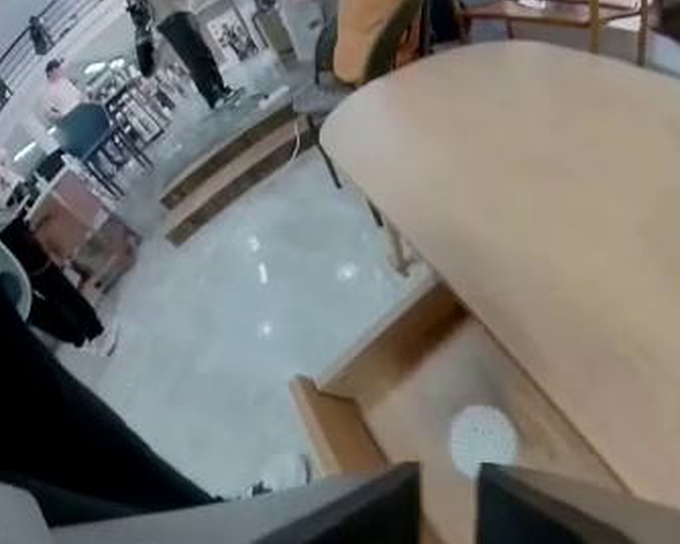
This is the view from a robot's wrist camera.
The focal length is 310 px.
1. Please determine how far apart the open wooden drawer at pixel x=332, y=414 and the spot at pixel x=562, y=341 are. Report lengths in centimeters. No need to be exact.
25 centimeters
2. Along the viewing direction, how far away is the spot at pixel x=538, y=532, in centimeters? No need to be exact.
5 centimeters
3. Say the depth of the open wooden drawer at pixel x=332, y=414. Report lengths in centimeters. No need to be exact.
32 centimeters
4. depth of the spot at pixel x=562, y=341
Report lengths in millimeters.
170 millimeters
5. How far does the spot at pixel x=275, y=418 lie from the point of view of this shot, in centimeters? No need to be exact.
83 centimeters
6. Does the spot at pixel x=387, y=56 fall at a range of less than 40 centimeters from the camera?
no
